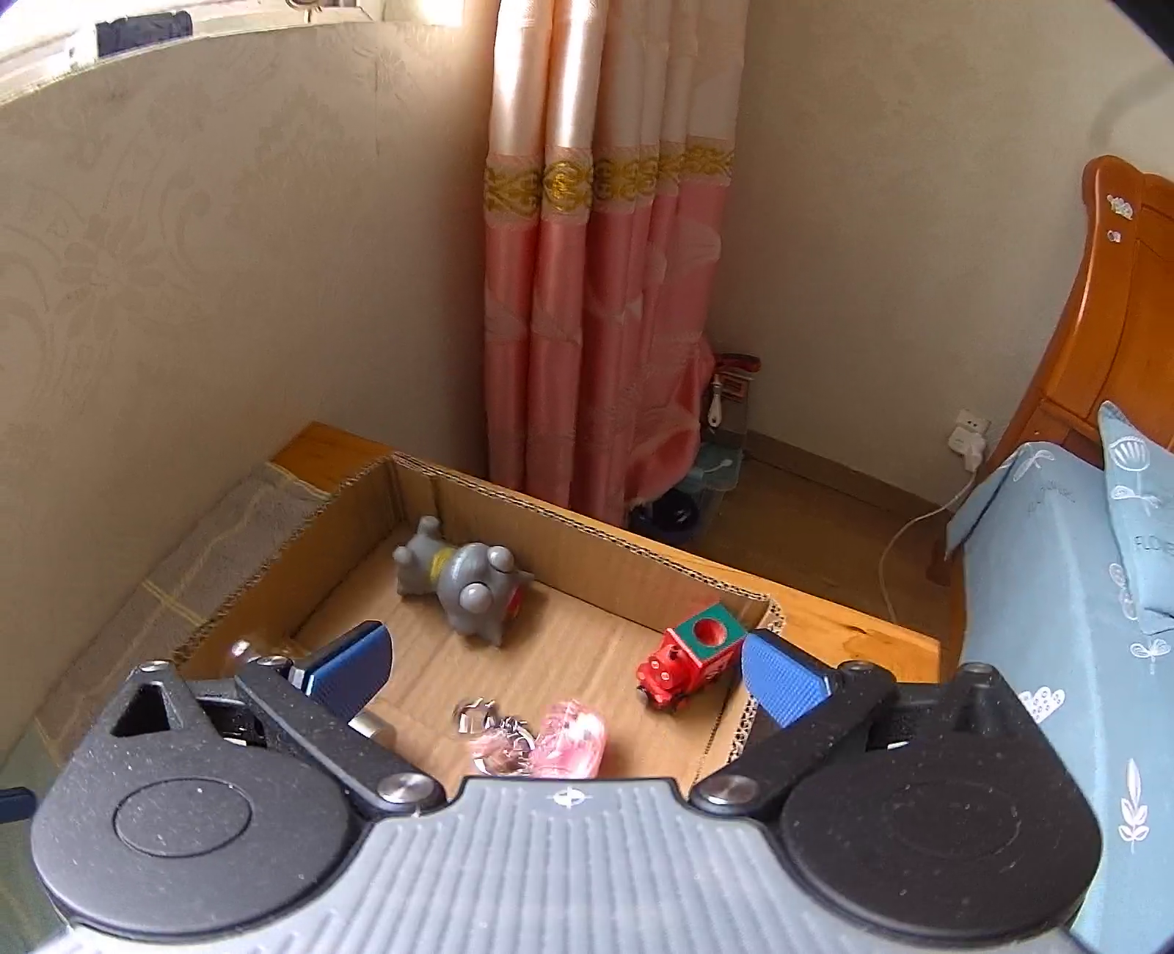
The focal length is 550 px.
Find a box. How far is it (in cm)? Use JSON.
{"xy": [601, 604], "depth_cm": 33.0}
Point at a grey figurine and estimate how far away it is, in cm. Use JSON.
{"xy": [475, 581], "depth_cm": 29.7}
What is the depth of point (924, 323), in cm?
94.1
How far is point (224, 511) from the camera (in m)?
0.378
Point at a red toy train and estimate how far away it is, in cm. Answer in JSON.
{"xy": [695, 650], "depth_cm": 26.0}
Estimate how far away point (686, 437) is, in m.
1.011
